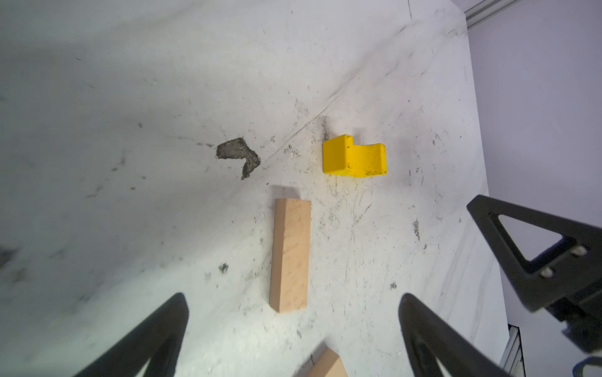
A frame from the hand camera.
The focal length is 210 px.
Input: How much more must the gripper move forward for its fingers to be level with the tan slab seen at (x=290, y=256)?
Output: That'd be 0.057 m.
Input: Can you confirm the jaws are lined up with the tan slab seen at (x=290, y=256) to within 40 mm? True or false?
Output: true
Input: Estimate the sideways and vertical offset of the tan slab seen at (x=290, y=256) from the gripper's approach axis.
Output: It's 0.002 m left and 0.026 m down.
